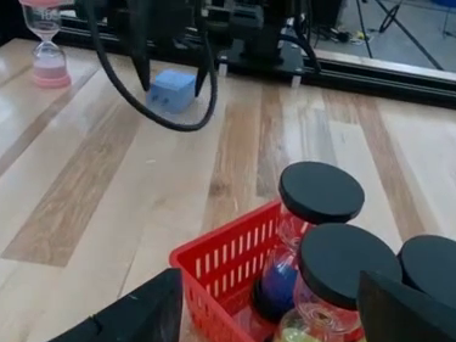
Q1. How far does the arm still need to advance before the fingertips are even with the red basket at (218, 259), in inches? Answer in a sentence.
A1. Depth-wise, along the approach, the red basket at (218, 259) lies in front of the fingers by 5.1 in.

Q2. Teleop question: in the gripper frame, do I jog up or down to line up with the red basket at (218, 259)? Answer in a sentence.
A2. To aim directly at the red basket at (218, 259), the end effector must shift, in its own frame, down.

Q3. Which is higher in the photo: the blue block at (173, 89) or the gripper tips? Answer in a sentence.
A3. In the photo, the blue block at (173, 89) appears higher than the gripper tips.

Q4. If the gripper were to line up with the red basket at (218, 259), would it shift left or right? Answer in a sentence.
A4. Relative to the gripper, the red basket at (218, 259) is on the left.

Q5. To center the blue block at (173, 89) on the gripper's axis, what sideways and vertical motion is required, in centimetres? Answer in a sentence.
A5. To center the blue block at (173, 89) on the tool axis, the gripper moves 8.0 cm to the left and 3.4 cm up.

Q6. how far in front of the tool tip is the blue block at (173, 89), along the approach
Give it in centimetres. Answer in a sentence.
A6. Projected onto the approach axis, the distance from the fingertips to the blue block at (173, 89) comes to 37.6 cm.

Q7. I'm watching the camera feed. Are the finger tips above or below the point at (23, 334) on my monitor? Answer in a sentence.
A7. In the frame, the finger tips are above the point at (23, 334).

